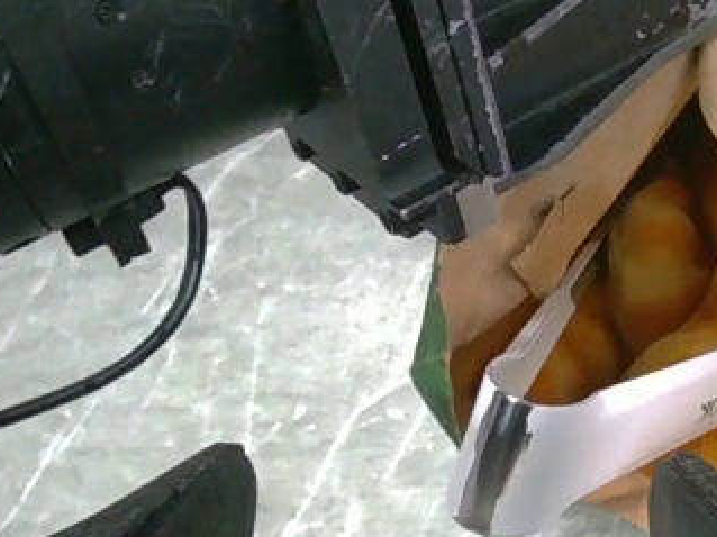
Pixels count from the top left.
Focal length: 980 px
### How far does the spot at [545, 55] lie from the point of view of this shot? (Unit: inches) Reply in plain English.
The spot at [545, 55] is at a depth of 7.1 inches.

### Is the spot at [68, 52] or the spot at [12, 502] the nearer one? Reply in plain English.
Between the spot at [68, 52] and the spot at [12, 502], the one closer to the camera is the spot at [68, 52].

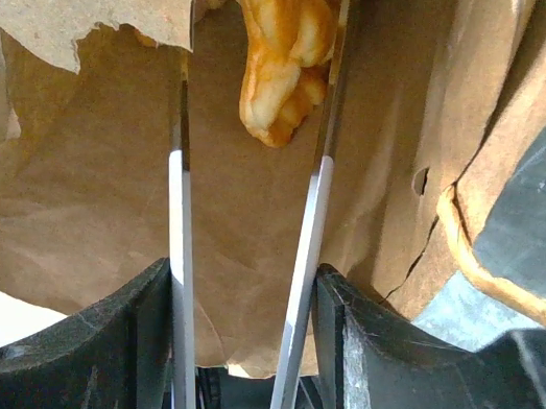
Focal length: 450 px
### How far does the spot at [105, 264] lie from the point of view of this shot? (Unit: inches) Reply in plain English.
The spot at [105, 264] is at a depth of 6.9 inches.

### Is the spot at [96, 251] or the spot at [7, 75] the nearer one? Reply in plain English.
Between the spot at [96, 251] and the spot at [7, 75], the one closer to the camera is the spot at [7, 75].

